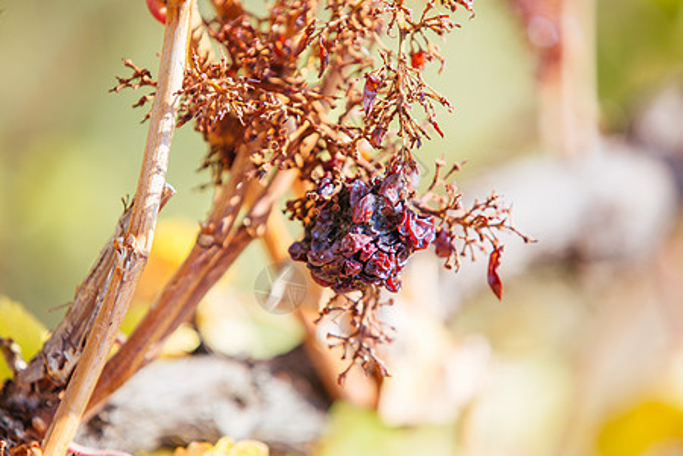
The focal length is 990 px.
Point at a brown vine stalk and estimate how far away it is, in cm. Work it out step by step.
Position in the image: (205, 259)
Opposite edges: (87, 417), (339, 73)
Apparent size = sqrt((339 - 87)^2 + (417 - 73)^2) = 426 px
Actual size: about 15.5 cm
Distance = focal length * actual size / apparent size = 990 * 15.5 / 426 = 36.0 cm
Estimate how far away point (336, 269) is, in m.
0.325
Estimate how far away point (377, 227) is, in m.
0.319
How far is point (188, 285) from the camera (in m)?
0.361
